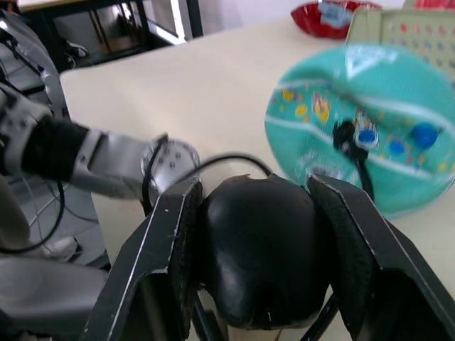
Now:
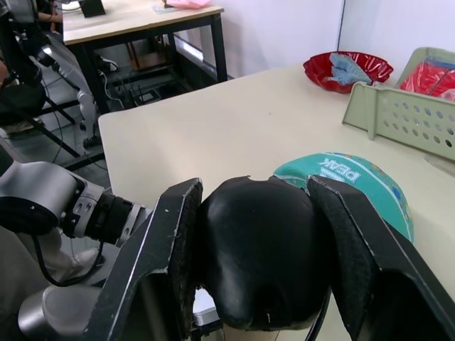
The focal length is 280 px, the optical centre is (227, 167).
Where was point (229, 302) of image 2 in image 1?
on the gripper
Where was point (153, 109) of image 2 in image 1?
[125, 66]
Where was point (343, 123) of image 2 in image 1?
hidden
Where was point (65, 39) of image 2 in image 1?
[20, 5]
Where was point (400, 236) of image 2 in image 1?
on the gripper
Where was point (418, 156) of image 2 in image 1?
hidden
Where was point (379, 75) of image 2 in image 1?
hidden
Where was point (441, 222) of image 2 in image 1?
out of view
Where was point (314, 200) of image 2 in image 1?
on the gripper
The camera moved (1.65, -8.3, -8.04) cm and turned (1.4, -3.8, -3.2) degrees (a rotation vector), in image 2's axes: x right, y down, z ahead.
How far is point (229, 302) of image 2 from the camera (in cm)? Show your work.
Same point in image 1: it moves with the camera, so can't triangulate
Depth by eye ≈ 6.5 cm
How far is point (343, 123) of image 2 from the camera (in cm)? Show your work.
Same point in image 1: hidden, so can't triangulate
Depth by eye ≈ 63.6 cm
